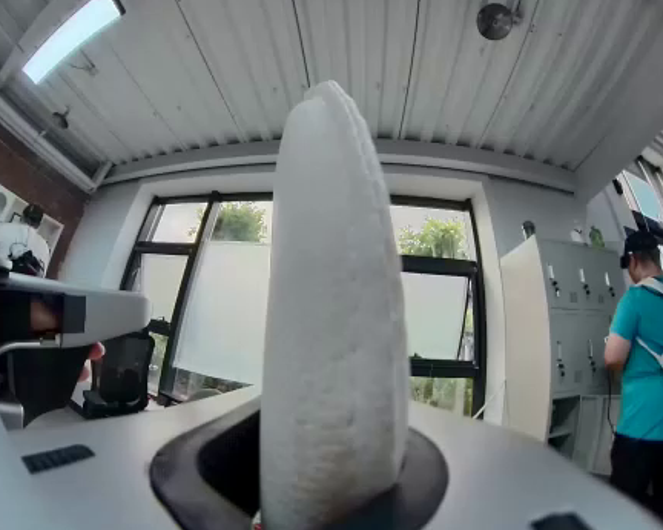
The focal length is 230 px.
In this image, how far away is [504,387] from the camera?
124.8cm

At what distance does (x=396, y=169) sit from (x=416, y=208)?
18.09 inches

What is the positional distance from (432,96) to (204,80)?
5.654 ft

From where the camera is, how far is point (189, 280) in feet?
6.295

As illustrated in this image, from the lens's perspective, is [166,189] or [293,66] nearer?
[293,66]

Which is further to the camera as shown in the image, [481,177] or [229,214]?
[229,214]

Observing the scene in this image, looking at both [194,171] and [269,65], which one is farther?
[194,171]

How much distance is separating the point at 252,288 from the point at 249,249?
1.251 feet

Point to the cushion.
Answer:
[333,331]

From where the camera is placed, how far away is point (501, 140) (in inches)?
66.56

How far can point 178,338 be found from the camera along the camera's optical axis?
175.1 centimetres

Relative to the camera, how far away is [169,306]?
1992 millimetres

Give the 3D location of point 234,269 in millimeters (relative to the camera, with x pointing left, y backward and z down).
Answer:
(904, -2031, 39)

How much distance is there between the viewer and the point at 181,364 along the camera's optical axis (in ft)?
5.716

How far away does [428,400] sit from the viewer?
164.7 cm

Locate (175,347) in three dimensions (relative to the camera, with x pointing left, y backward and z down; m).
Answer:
(1.369, -1.706, 0.739)

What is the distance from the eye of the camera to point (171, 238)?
227.6 centimetres

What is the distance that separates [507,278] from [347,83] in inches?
69.53
